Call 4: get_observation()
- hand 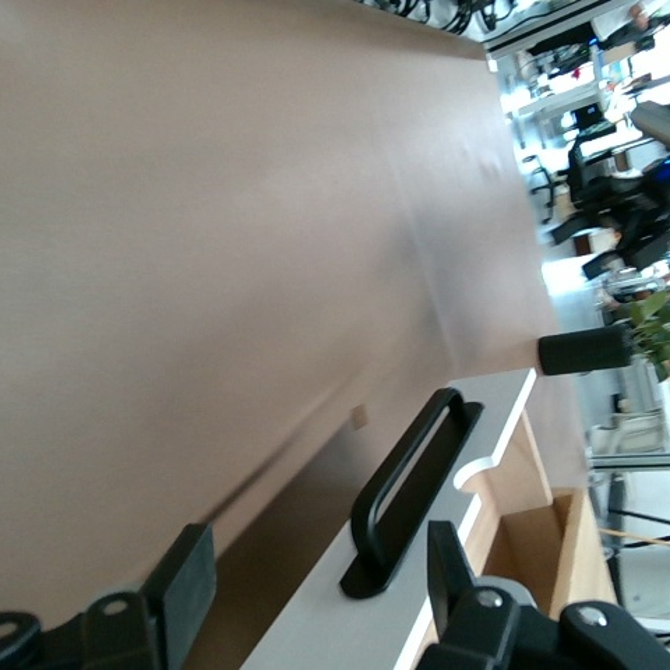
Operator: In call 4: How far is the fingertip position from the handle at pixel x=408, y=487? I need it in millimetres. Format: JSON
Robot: {"value_mm": 184}
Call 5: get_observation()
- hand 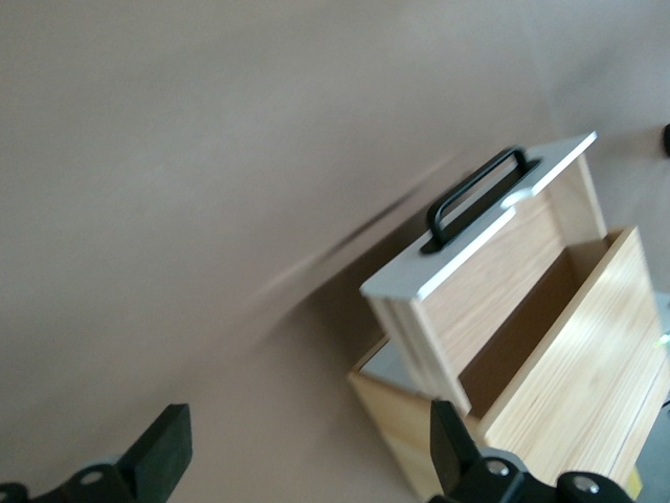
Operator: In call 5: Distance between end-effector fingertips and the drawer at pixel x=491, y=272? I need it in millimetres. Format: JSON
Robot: {"value_mm": 366}
